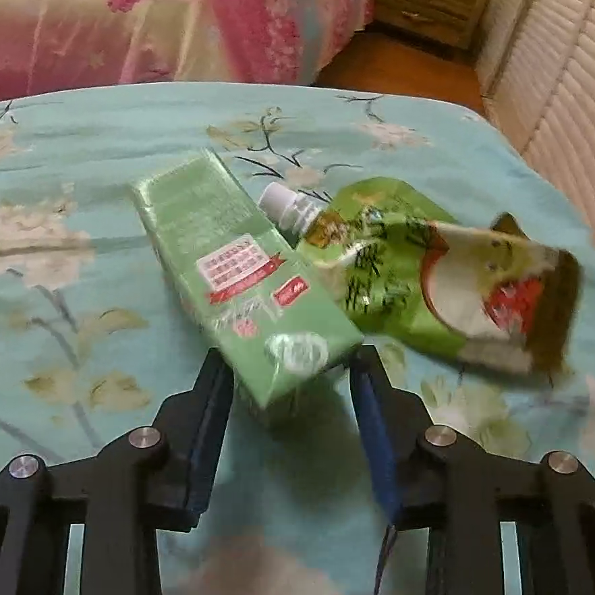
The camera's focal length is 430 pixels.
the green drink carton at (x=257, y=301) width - 3.6 cm
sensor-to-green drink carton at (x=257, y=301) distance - 11.6 cm
